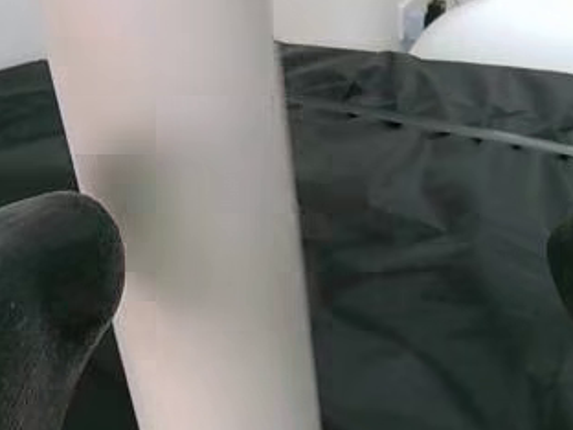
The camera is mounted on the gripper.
[request] Depth to the surface at (107, 113), please. [centimeters] Number only.
[reply] 10.2
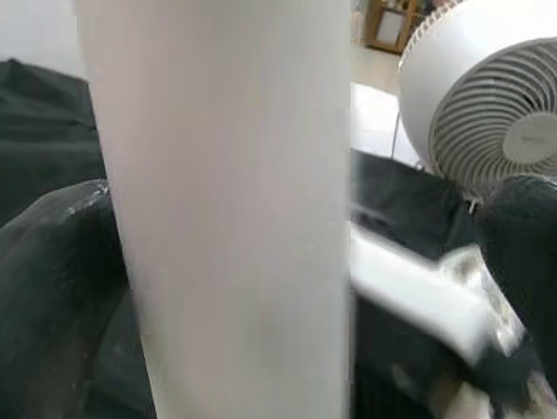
[request] Depth to the surface at (275, 208), please. [centimeters] Number only.
[reply] 7.1
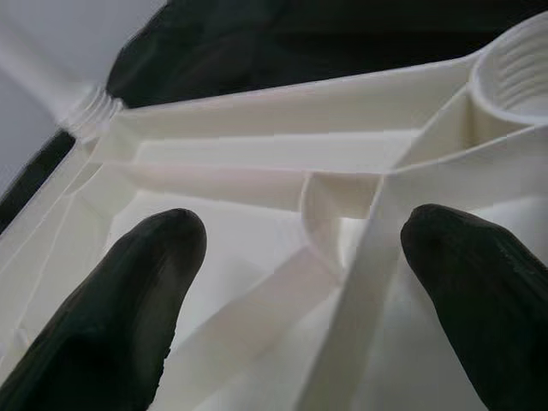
[request] Depth to the surface at (485, 340), please. [centimeters] Number only.
[reply] 6.7
